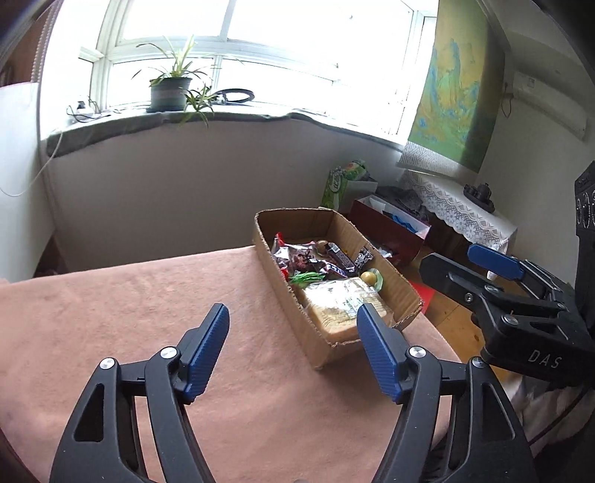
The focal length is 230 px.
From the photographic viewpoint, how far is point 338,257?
1.218 feet

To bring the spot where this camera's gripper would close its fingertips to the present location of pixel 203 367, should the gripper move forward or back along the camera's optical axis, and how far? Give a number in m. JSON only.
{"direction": "back", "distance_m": 0.056}

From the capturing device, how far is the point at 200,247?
84.2 cm

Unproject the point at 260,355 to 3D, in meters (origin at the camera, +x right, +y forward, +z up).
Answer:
(-0.038, 0.244, -0.126)

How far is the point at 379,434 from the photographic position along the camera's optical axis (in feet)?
0.573

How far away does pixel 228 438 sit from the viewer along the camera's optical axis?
0.156 meters

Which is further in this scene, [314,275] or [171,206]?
[171,206]

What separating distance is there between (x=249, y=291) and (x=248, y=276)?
3.0cm

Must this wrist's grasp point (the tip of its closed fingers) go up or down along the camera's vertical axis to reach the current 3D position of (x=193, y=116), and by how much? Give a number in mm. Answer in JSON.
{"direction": "up", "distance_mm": 422}

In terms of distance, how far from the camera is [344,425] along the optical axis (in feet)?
0.603

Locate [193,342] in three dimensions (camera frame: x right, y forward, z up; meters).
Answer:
(-0.040, 0.080, -0.038)

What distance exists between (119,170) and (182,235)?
1.101ft

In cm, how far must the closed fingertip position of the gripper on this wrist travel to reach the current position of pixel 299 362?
15.3

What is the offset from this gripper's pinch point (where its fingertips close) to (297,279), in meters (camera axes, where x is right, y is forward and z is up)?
(0.006, 0.172, -0.008)

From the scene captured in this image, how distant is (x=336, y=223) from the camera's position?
0.438 m

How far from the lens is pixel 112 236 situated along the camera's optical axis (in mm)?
618

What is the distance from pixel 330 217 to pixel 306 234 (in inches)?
2.20

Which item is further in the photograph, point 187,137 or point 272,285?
point 187,137

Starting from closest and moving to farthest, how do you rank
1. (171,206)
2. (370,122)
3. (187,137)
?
(187,137) < (171,206) < (370,122)

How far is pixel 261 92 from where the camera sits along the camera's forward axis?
125.5 cm

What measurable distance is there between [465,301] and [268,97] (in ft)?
5.283

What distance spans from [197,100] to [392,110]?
1.963 meters

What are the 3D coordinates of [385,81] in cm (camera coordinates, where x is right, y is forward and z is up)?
(81.6, 151.6, 147.1)

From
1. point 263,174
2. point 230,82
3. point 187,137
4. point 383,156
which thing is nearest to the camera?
point 187,137

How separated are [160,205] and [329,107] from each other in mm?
1456

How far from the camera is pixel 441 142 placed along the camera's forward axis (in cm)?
108.8

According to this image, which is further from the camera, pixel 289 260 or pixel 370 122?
pixel 370 122
